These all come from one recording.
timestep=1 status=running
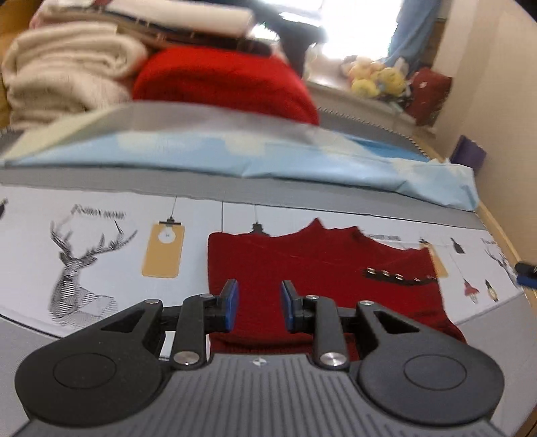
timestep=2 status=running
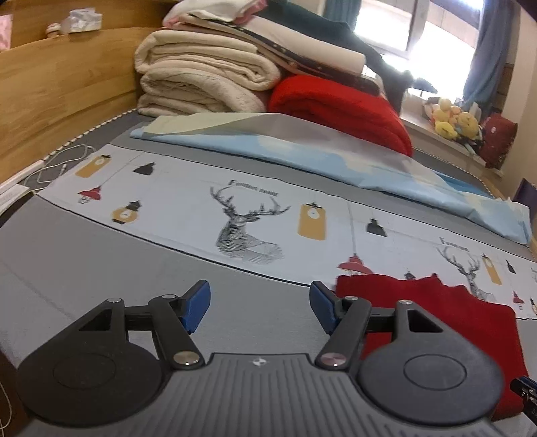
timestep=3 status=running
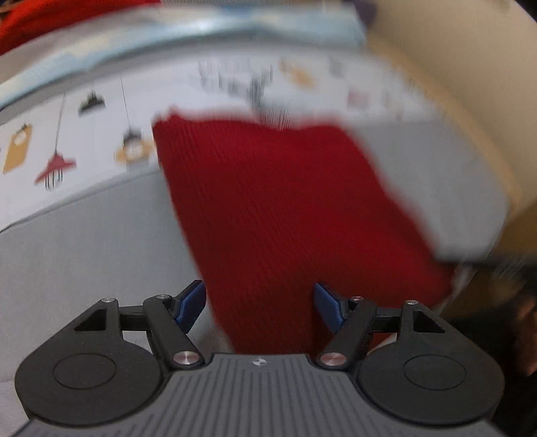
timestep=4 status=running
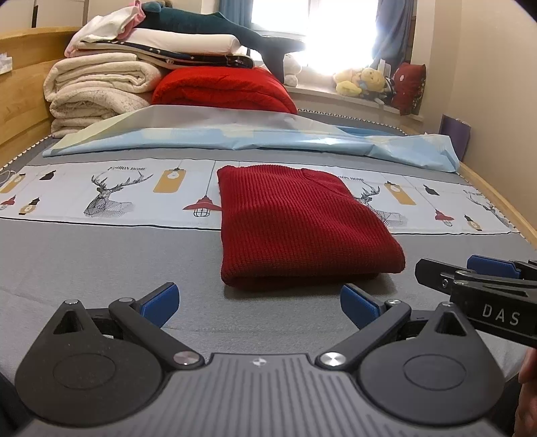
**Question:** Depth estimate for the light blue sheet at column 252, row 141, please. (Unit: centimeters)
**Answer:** 81.2 centimeters.

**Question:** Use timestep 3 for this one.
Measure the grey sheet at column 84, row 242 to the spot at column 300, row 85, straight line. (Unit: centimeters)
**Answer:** 48.6 centimeters.

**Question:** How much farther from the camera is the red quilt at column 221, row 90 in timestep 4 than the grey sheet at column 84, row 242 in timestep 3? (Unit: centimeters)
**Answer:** 58.8 centimeters.

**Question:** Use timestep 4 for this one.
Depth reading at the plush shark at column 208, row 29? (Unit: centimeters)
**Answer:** 85.2 centimeters.

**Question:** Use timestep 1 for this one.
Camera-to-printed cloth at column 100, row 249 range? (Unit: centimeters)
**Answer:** 35.5 centimeters.

